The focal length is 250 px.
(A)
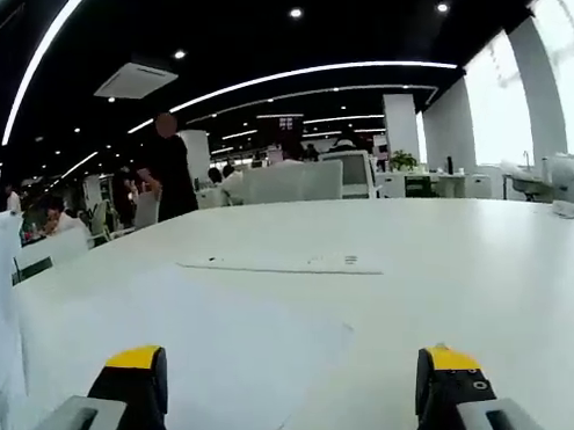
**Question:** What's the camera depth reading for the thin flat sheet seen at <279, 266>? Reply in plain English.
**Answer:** The picture puts the thin flat sheet seen at <279, 266> at a depth of 31.2 cm.

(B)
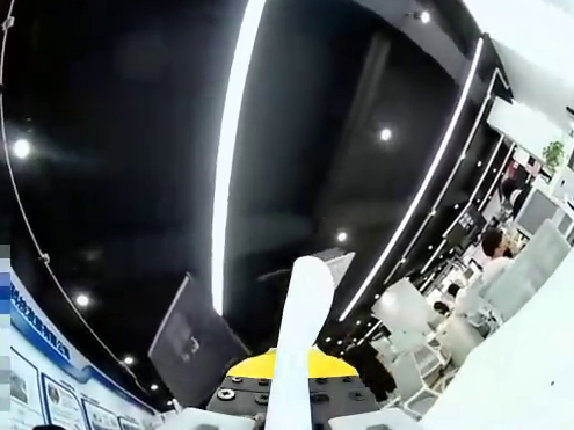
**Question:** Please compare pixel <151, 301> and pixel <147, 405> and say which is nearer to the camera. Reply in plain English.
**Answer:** Pixel <151, 301> and pixel <147, 405> differ in depth, and the closer of them is pixel <151, 301>.

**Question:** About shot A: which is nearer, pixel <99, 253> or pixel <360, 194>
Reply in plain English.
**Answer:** Between pixel <99, 253> and pixel <360, 194>, the one that comes first in depth is pixel <99, 253>.

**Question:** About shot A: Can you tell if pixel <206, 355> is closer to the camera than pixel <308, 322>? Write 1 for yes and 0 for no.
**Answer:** 1

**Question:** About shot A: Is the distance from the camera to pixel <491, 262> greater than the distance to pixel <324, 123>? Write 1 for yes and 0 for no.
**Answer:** 0

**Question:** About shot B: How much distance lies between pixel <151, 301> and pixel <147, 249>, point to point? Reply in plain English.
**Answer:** The estimated distance from pixel <147, 249> to pixel <151, 301> is 86.2 cm.

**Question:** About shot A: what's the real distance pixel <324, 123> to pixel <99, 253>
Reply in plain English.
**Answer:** Going straight from pixel <324, 123> to pixel <99, 253> covers 578.3 cm.

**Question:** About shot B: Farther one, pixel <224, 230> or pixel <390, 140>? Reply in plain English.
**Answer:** Of the two, pixel <224, 230> and pixel <390, 140>, the farther is pixel <390, 140>.

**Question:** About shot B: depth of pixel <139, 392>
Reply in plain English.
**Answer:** The camera sees pixel <139, 392> at a depth of 320.0 cm.

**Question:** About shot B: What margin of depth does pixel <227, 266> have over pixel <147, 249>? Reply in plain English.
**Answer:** The additional distance from the camera to pixel <227, 266>, beyond pixel <147, 249>, is 68.2 cm.

